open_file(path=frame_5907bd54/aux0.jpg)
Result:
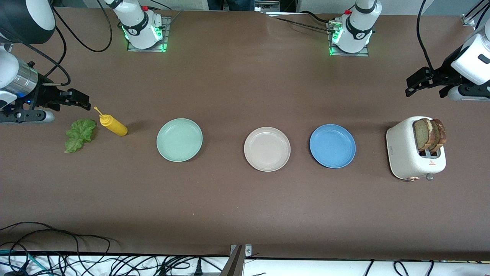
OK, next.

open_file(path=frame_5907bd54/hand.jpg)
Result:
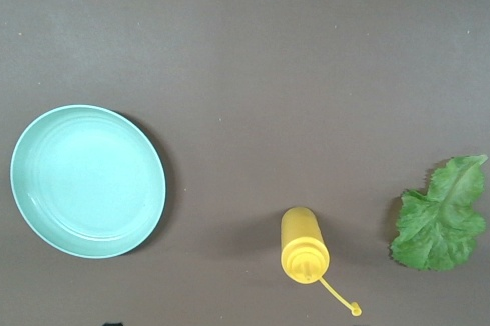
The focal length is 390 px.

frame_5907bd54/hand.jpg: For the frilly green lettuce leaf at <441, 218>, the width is 9.7 centimeters.
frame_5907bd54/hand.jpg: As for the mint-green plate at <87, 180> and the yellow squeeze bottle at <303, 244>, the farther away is the mint-green plate.
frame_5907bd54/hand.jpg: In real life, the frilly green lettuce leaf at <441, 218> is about 14.0 centimeters long.
